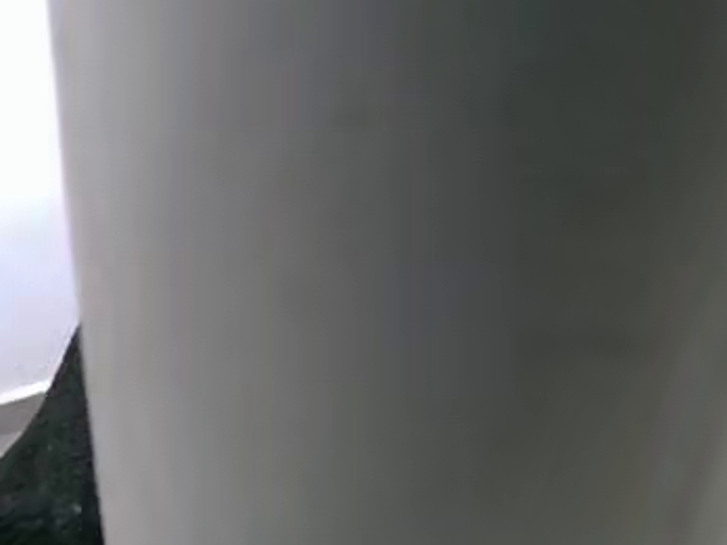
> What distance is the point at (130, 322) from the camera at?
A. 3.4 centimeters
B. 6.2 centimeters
B. 6.2 centimeters
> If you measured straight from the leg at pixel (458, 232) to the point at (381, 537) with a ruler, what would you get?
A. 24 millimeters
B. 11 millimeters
A. 24 millimeters
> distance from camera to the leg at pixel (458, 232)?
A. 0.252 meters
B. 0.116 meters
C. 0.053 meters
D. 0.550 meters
C. 0.053 meters
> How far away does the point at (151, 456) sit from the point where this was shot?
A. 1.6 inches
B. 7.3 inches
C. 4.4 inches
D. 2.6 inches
D. 2.6 inches
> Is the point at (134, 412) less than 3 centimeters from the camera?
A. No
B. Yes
A. No
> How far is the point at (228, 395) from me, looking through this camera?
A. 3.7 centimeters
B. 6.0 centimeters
B. 6.0 centimeters
